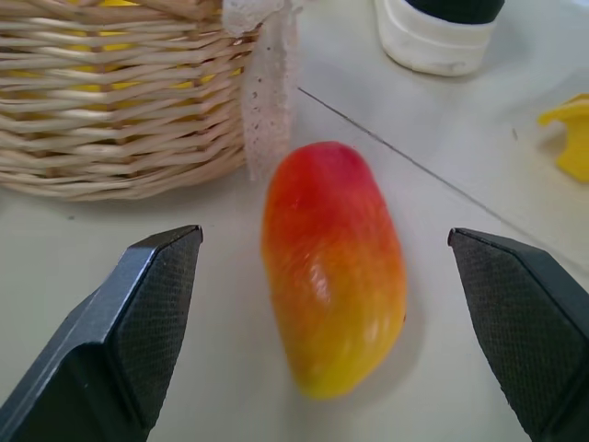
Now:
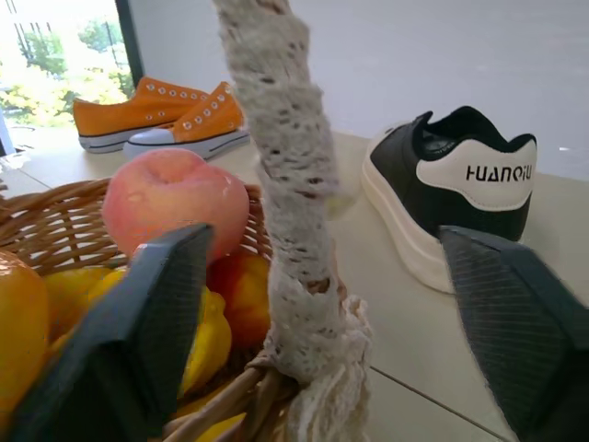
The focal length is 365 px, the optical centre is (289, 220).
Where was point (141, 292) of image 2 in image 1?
on the gripper
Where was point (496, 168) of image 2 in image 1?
out of view
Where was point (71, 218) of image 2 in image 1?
out of view
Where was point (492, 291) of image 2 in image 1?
on the gripper
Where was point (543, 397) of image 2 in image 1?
on the gripper
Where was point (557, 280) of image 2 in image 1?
on the gripper
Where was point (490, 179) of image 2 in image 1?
out of view
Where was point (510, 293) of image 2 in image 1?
on the gripper
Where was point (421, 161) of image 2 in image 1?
out of view
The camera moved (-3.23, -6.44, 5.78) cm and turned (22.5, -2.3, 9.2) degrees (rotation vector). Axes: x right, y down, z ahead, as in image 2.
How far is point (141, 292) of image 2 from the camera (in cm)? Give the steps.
Same point in image 1: it moves with the camera, so can't triangulate
Depth by eye ≈ 6.4 cm
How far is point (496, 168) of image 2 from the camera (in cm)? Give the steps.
Same point in image 1: out of view, so can't triangulate
Depth by eye ≈ 23.9 cm
